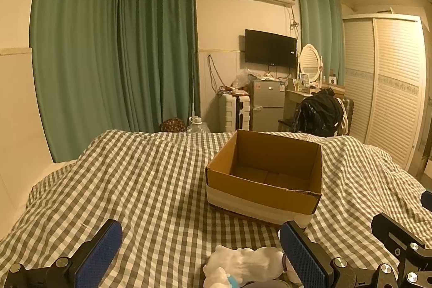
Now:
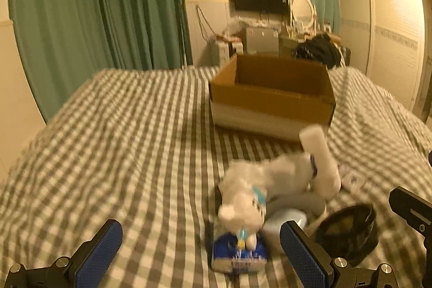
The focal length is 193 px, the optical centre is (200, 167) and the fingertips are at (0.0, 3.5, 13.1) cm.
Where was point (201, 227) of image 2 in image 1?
out of view
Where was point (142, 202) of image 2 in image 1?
[137, 280]
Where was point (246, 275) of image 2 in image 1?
out of view
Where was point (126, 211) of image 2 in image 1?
[124, 285]
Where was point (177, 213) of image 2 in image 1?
out of view
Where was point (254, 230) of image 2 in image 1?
out of view
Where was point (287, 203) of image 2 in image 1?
[260, 287]
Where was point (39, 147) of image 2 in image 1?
[49, 209]
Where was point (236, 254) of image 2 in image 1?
out of view
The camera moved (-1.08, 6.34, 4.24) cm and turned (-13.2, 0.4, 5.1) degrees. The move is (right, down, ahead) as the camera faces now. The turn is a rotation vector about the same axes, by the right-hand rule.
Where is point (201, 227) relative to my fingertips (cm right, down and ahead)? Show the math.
Match in image 1: out of view, so can't triangulate
Estimated depth ≈ 21.3 cm
Right of the camera ≈ 0.0 cm
Down from the camera ≈ 6.9 cm
Offset = (right, down, depth) − fingertips = (0.0, 6.9, 21.3) − (0.0, 3.5, 13.1) = (0.0, 3.4, 8.2) cm
If I closed now, would that point be between the fingertips? no
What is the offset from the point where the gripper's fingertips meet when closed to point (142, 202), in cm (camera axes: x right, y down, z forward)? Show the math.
Match in image 1: (137, 280)
Lens distortion: too large to triangulate
Estimated depth ≈ 19.4 cm
Right of the camera ≈ -6.1 cm
Down from the camera ≈ 3.7 cm
Offset = (right, down, depth) − fingertips = (-6.1, 3.7, 19.4) − (0.0, 3.5, 13.1) = (-6.1, 0.2, 6.3) cm
If I closed now, would that point be between the fingertips? no
